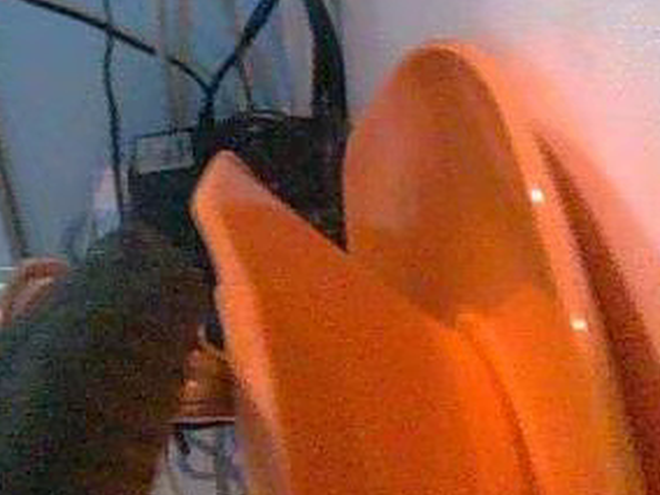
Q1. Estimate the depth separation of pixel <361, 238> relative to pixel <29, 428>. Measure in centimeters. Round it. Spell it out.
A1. Twenty-six centimetres

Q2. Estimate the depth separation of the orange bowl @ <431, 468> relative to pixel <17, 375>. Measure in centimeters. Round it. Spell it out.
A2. Twelve centimetres

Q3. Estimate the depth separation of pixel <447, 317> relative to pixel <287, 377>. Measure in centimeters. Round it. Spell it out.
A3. Nine centimetres

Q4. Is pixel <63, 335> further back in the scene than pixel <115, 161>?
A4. No

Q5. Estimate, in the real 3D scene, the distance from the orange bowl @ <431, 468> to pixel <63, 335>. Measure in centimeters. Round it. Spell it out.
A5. Thirteen centimetres

